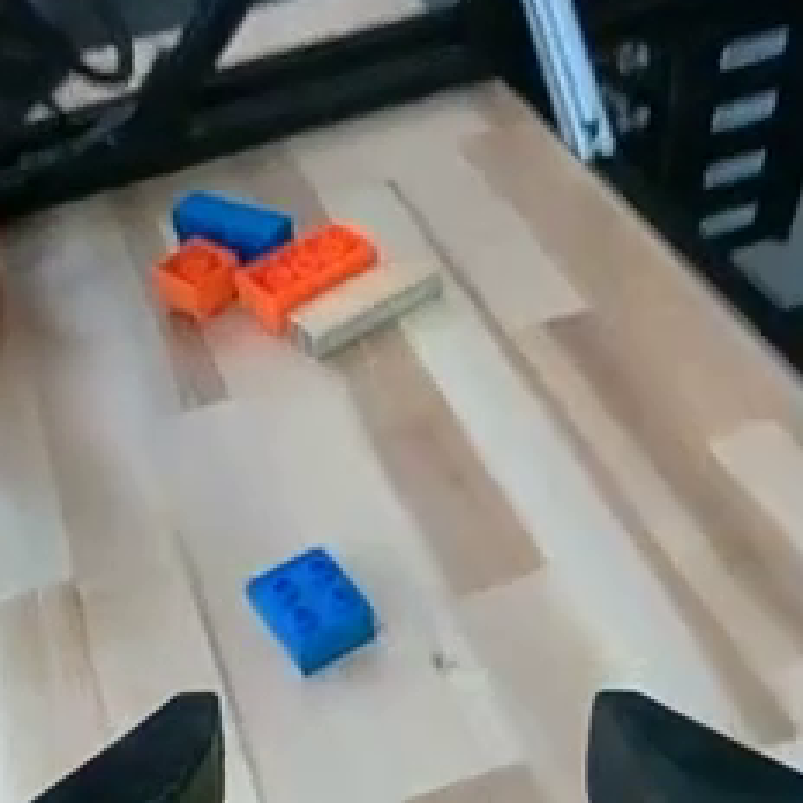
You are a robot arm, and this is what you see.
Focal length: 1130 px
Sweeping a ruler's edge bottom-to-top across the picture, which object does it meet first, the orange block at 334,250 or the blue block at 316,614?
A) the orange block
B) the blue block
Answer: B)
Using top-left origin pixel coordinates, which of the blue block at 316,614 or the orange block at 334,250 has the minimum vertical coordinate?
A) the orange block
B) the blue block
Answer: A)
